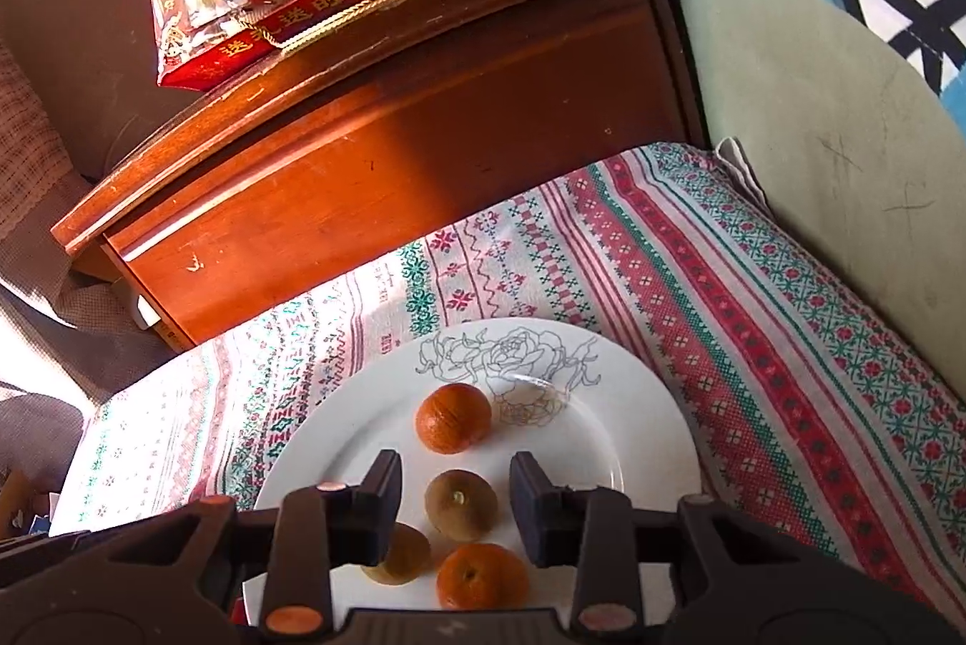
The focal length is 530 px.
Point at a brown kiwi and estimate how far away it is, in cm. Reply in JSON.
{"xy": [459, 498], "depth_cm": 19.3}
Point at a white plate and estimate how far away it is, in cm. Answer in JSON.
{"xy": [574, 401], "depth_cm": 22.8}
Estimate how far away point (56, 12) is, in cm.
52.3
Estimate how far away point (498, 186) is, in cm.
35.2
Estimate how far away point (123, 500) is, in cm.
33.4
